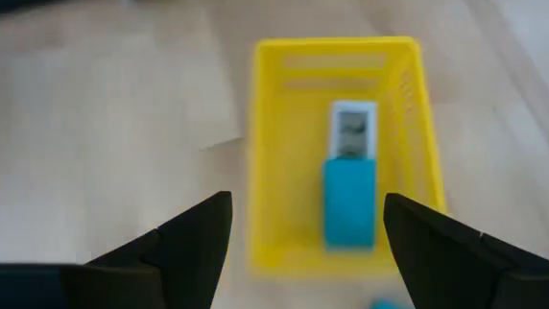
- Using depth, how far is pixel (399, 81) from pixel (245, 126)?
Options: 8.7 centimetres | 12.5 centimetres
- 12.5 centimetres
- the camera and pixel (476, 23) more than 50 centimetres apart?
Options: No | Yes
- No
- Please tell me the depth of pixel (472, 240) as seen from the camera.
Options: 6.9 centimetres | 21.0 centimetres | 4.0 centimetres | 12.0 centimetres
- 6.9 centimetres
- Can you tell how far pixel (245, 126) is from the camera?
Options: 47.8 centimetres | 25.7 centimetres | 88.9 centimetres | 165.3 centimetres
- 25.7 centimetres
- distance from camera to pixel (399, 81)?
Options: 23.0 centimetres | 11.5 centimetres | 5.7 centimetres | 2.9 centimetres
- 23.0 centimetres
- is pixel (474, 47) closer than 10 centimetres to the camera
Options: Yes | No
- No
